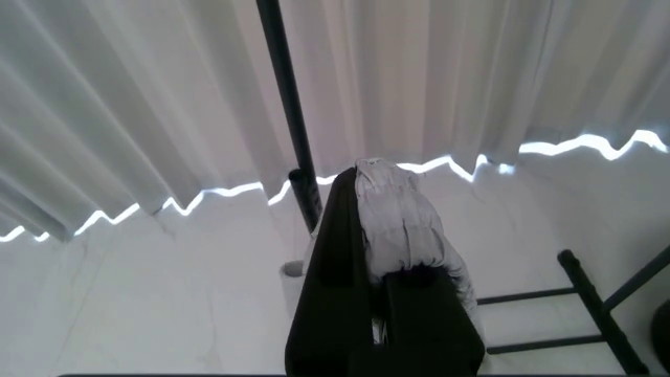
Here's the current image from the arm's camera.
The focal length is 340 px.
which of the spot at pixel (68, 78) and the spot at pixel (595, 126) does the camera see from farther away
the spot at pixel (595, 126)

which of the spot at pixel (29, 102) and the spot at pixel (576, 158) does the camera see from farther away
the spot at pixel (576, 158)

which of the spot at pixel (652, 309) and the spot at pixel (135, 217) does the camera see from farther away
the spot at pixel (135, 217)

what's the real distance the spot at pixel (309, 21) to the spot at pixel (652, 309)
1289 millimetres

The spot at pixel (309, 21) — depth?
989 millimetres

